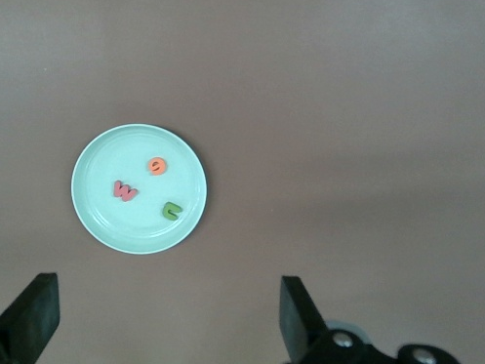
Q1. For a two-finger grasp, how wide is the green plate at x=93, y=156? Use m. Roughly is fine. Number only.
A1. 0.20

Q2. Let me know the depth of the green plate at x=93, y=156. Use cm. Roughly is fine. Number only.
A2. 56

